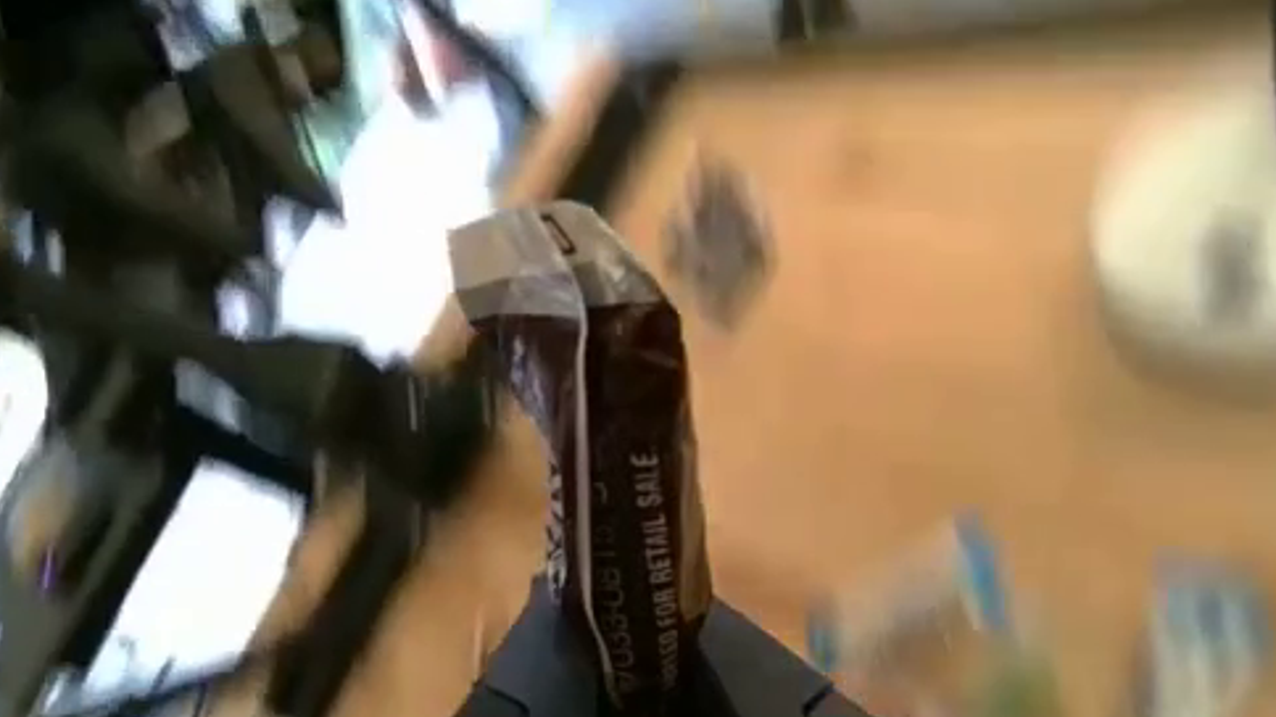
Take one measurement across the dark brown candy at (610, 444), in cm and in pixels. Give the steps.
True size ≈ 5.0 cm
Edges: (538, 208), (681, 677)
Size in the image = √((681 - 538)² + (677 - 208)²) = 490 px
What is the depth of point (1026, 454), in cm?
38.1
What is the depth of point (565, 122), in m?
0.795
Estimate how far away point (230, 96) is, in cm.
28.2
